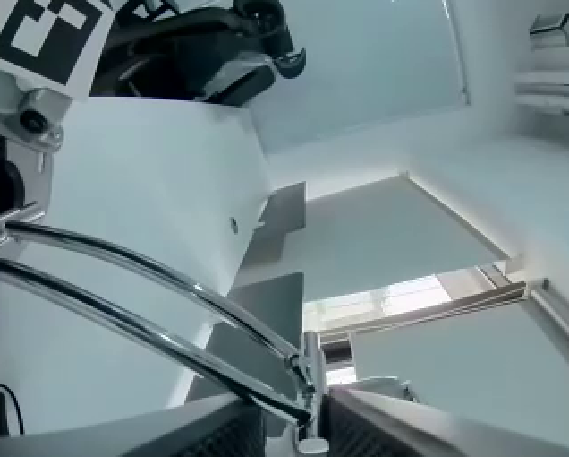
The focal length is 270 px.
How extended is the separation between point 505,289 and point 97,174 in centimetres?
116.5

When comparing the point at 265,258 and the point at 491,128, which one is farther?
the point at 491,128

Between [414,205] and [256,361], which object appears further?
[414,205]

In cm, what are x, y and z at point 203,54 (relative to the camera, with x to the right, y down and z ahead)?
(-41.6, -88.2, 125.3)

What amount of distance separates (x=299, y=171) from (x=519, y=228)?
157.9cm

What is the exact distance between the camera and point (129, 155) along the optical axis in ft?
1.832

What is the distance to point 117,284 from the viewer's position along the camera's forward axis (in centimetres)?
42.9

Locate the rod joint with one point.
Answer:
[301,413]

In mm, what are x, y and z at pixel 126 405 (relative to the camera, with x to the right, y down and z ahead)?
(-261, 275, 348)

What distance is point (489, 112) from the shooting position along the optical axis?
174.0 centimetres

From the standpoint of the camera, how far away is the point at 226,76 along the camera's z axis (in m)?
1.307

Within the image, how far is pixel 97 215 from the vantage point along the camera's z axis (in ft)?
1.402

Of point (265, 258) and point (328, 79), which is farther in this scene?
point (328, 79)

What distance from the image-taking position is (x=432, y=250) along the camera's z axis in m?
0.998

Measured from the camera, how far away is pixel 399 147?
195.4 centimetres

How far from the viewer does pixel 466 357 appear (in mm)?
577

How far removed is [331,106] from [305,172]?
0.536 m

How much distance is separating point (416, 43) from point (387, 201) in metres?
1.230
